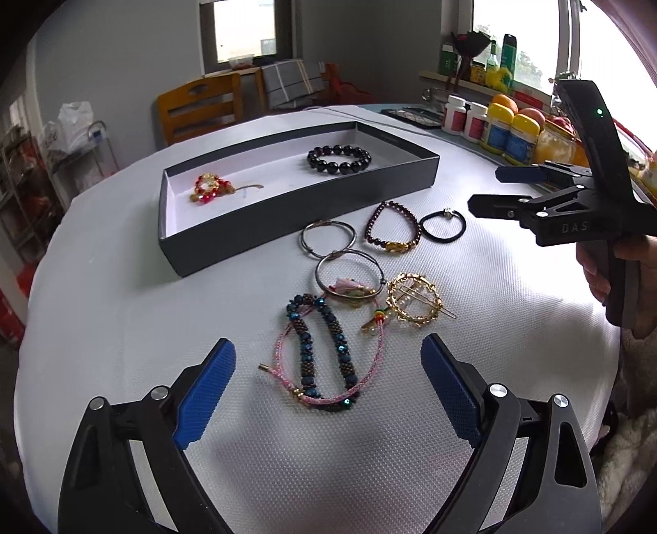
(1) Which is nearer to us in this shot, the point at 446,147 or the point at 198,180?
A: the point at 446,147
B: the point at 198,180
Solution: B
(2) How far does the point at 134,236 lie from the point of view of this shot?
A: 123 millimeters
B: 227 millimeters
Solution: B
(3) need distance the point at 167,92 to the point at 144,218
A: 649 millimeters
B: 1051 millimeters
C: 1701 millimeters
D: 2753 millimeters
Solution: B
(4) The point at 144,218 or the point at 308,466: which one is nearer the camera?
A: the point at 144,218
B: the point at 308,466
Solution: B
(5) How far back from the lens is the point at 209,155?
A: 273 millimeters
B: 408 millimeters
Solution: A
